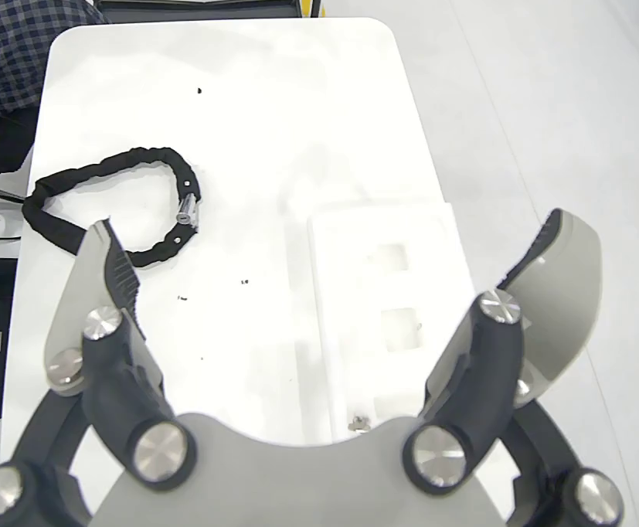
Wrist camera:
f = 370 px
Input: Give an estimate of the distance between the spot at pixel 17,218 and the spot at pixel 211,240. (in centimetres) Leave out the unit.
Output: 51.5
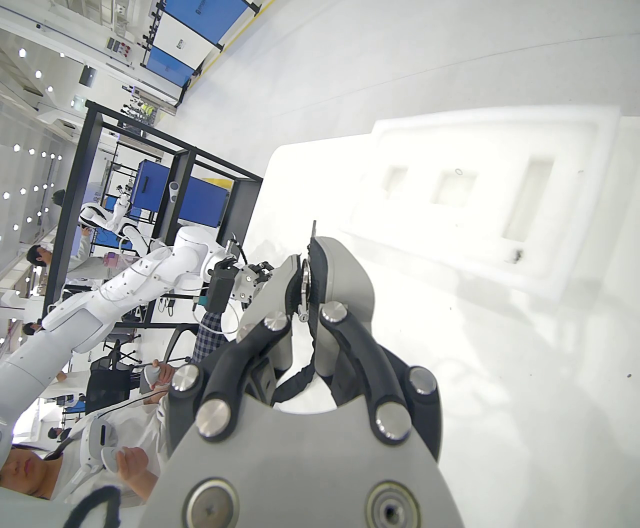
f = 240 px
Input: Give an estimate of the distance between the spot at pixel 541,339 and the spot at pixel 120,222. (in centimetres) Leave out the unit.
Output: 329.3
